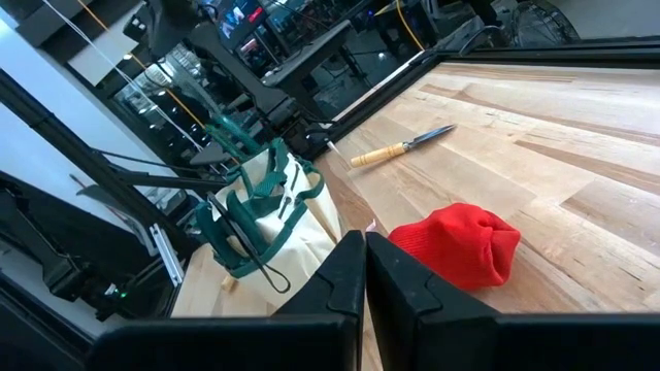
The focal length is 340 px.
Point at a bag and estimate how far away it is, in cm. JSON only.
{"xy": [275, 200], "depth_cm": 32.6}
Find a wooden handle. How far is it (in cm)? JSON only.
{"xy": [384, 154], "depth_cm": 53.6}
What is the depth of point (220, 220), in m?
0.306
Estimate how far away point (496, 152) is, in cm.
39.5
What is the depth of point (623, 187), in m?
0.264
